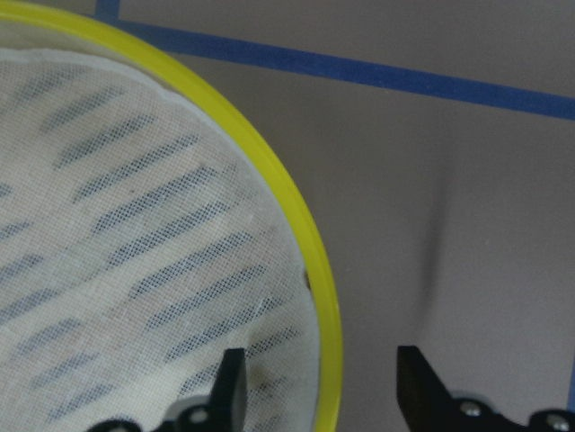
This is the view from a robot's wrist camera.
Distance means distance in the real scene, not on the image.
As the crow flies, pixel (x=56, y=108) to pixel (x=422, y=86) is fifteen centimetres.
A string stretched from pixel (x=558, y=216) to pixel (x=422, y=129) would measure seven centimetres.
From the viewpoint of this photo, pixel (x=558, y=216) is nineteen centimetres away.
From the viewpoint of this photo, pixel (x=523, y=192) is eighteen centimetres away.
In camera coordinates, pixel (x=212, y=323) has a depth of sixteen centimetres.
Pixel (x=56, y=108) lies at roughly fifteen centimetres from the camera.
Relative to the camera, pixel (x=422, y=86) sits at a depth of eighteen centimetres.
